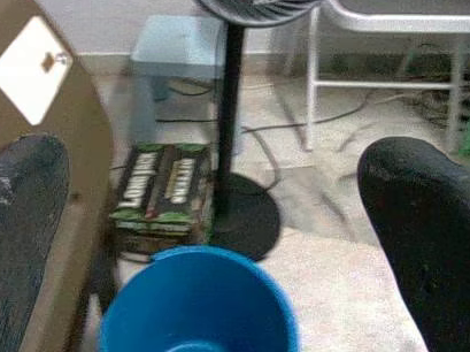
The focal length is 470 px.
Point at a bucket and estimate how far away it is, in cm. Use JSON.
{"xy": [200, 331], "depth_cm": 82.0}
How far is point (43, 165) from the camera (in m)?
0.09
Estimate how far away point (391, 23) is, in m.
1.06
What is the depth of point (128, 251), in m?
0.96
